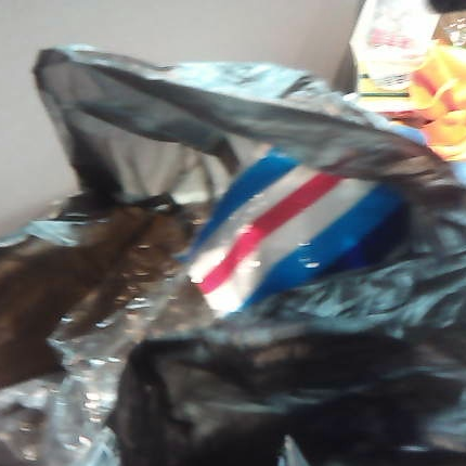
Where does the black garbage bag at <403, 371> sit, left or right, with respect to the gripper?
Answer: right
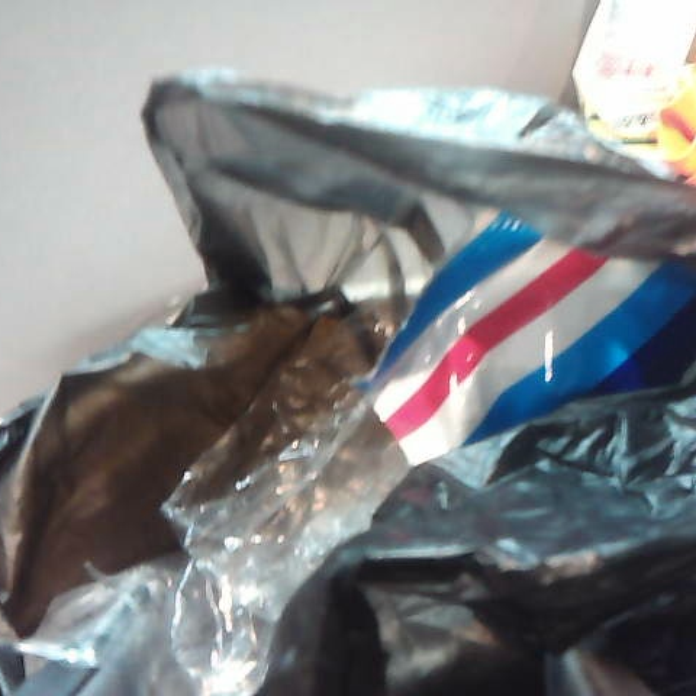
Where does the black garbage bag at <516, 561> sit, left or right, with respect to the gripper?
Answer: right
